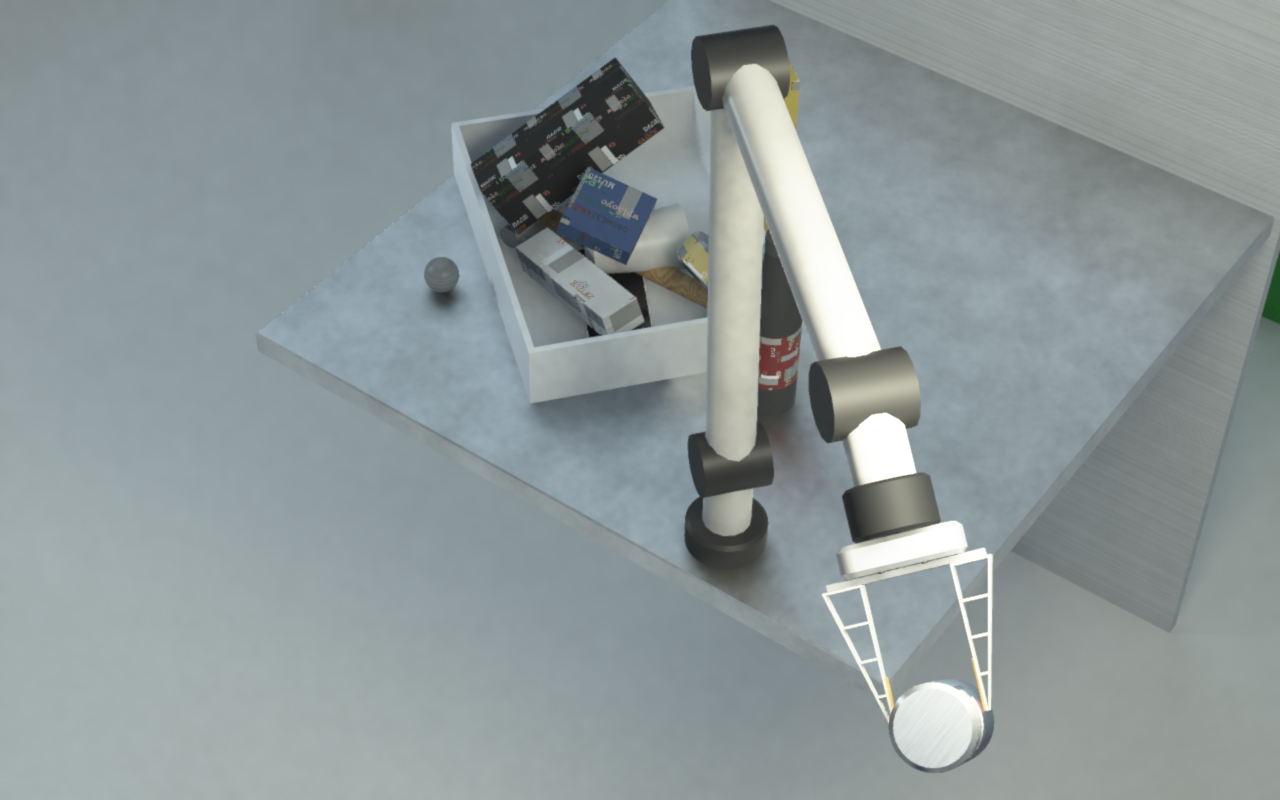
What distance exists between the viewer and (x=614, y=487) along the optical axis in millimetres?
2455

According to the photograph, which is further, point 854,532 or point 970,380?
point 970,380

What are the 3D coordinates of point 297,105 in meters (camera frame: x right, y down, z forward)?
(-0.599, -0.515, 4.122)

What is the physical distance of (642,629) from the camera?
3303mm

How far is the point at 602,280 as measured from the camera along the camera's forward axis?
2.58m

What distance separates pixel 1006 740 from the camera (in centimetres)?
317.7

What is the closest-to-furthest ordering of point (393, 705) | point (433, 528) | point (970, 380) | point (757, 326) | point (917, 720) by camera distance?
point (917, 720) < point (757, 326) < point (970, 380) < point (393, 705) < point (433, 528)

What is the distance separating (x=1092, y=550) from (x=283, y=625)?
113.9 cm

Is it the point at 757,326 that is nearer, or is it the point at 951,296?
the point at 757,326

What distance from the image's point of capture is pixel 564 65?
4214mm

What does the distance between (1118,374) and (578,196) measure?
2.053 feet

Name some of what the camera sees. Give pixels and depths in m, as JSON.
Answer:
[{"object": "box", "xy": [606, 216], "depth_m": 2.611}]

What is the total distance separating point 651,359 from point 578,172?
0.26 metres

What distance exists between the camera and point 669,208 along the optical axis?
2655 mm

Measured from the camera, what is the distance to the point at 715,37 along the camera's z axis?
2.00 metres

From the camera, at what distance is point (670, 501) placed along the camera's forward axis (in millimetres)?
2442

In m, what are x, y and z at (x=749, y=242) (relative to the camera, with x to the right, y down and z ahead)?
(0.098, -0.142, 2.121)

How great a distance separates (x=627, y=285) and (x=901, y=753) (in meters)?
1.02
